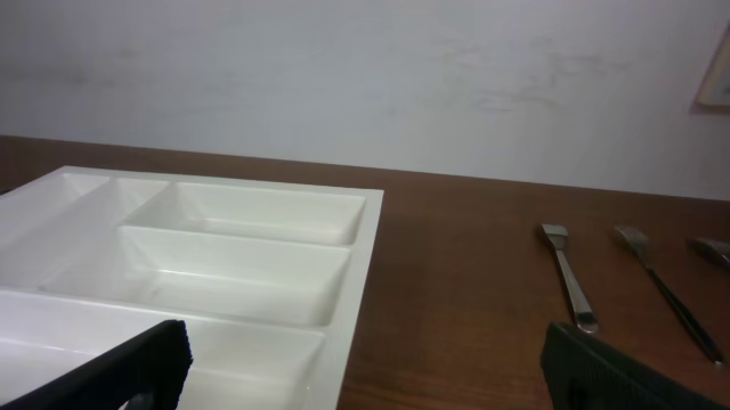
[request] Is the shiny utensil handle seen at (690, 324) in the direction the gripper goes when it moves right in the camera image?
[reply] Yes.
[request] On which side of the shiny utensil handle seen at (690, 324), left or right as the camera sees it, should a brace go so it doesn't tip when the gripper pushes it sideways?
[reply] Right.
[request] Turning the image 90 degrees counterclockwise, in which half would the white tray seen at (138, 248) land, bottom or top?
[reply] Bottom.
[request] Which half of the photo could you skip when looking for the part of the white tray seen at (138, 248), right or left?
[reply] Right.
